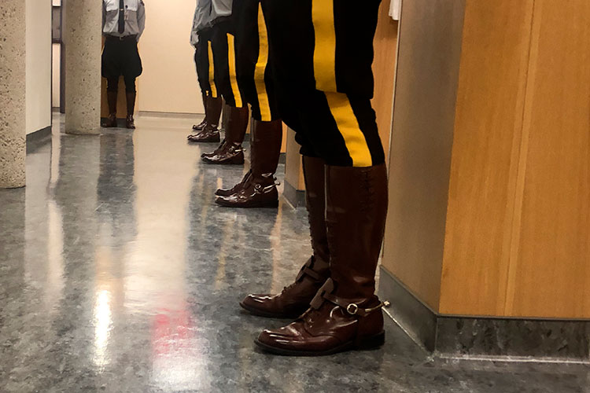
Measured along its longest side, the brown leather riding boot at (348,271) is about 0.45 m.
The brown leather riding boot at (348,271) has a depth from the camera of 2.52 m.
